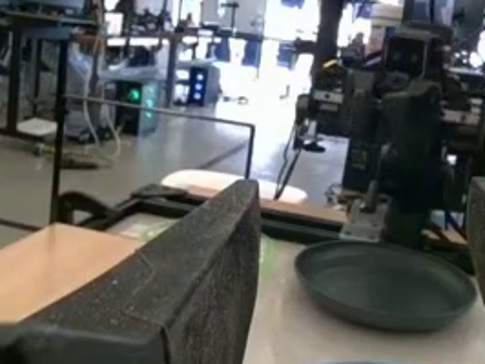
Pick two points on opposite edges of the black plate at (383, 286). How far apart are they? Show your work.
Actual span ~ 18.9 cm
Edge pixels: (298, 272), (472, 301)
Span in pixels = sqrt((472 - 298)**2 + (301 - 272)**2) = 176 px
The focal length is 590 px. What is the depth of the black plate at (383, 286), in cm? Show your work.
Depth = focal length * actual span / span in pixels = 590 * 18.9 / 176 = 63.4 cm
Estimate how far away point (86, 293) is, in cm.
6.5
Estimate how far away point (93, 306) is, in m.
0.061
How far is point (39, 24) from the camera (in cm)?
372.3
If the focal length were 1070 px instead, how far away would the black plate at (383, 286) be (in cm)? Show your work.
Depth = focal length * actual span / span in pixels = 1070 * 18.9 / 176 = 114.9 cm
